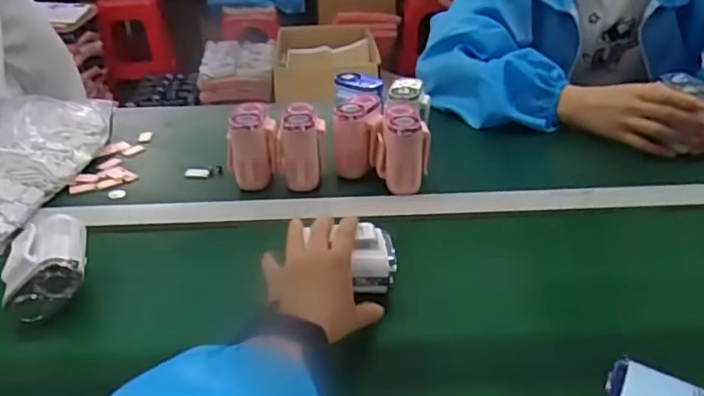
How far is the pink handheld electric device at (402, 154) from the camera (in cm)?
63.8
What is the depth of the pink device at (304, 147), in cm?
65.0
